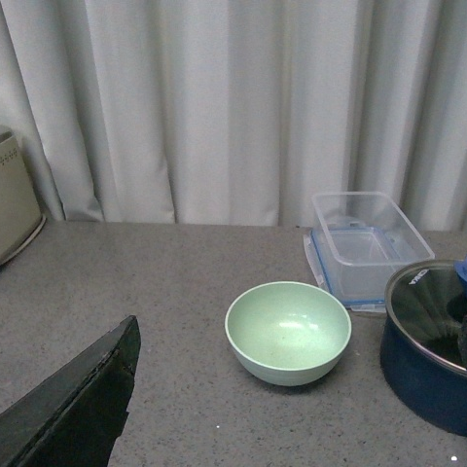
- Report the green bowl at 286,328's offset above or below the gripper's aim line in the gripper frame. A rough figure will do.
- Down: 10 in.
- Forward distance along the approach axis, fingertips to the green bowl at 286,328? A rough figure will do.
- 11 in.
